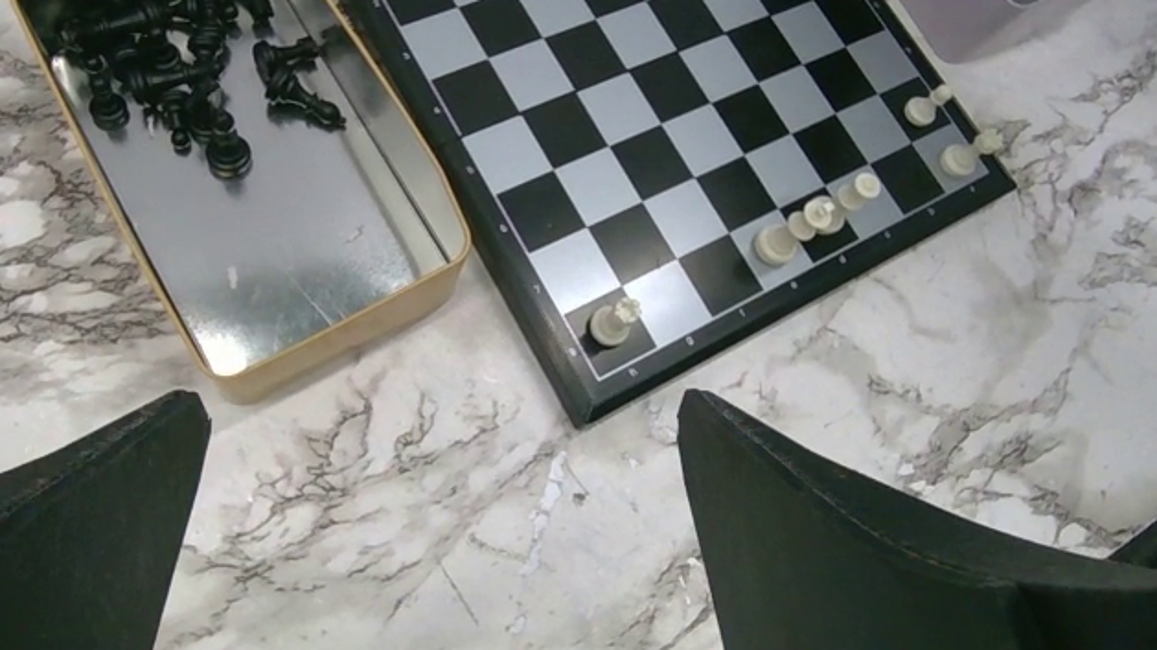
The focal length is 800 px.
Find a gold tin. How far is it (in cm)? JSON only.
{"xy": [300, 256], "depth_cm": 35.1}
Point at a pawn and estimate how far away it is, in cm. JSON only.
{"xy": [922, 105], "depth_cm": 41.8}
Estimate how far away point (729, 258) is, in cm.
37.5
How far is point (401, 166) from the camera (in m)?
0.360
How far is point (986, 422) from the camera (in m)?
0.394
